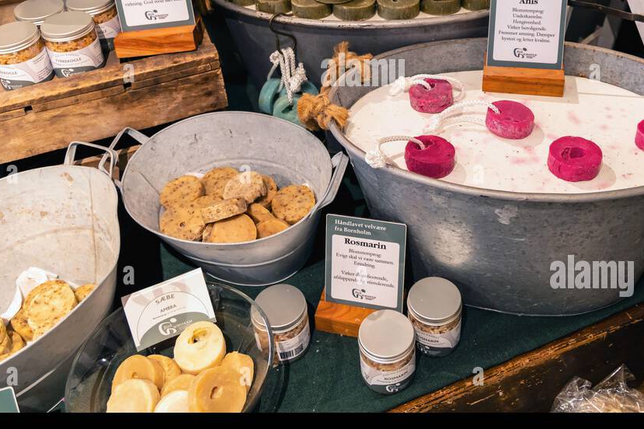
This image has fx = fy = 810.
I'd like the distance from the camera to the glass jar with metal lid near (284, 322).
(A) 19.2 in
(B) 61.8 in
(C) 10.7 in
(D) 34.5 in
D
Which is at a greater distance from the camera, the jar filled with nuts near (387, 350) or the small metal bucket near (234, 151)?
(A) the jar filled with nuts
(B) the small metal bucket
B
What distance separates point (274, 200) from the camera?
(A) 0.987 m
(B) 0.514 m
A
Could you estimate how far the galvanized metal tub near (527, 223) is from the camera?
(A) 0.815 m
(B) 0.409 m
A
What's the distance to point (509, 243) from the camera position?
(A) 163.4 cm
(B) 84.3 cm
B
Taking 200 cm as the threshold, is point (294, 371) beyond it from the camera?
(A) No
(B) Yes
A
